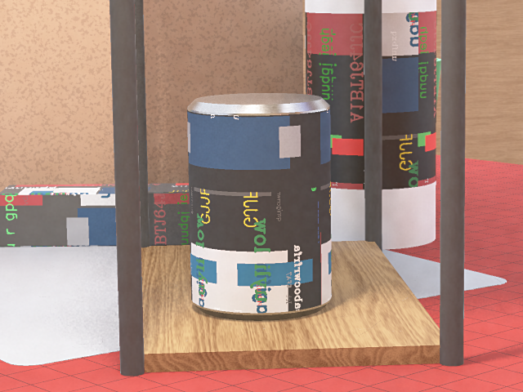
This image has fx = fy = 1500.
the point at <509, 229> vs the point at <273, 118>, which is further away point at <509, 229>
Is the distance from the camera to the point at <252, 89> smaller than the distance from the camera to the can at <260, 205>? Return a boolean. false
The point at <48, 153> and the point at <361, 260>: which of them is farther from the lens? point at <48, 153>
